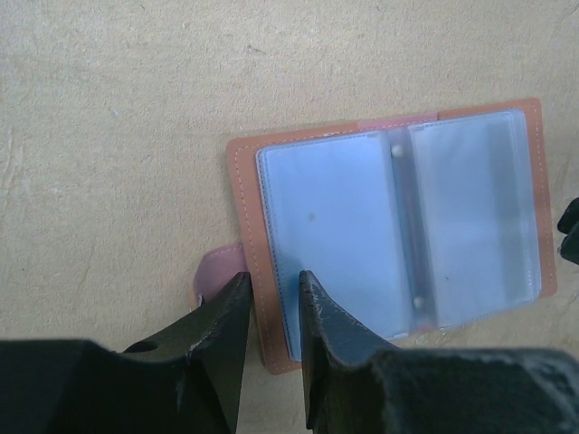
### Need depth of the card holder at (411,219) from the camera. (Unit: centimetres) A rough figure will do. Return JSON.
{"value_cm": 16}

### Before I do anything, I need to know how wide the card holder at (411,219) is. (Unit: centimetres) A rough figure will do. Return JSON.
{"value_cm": 9}

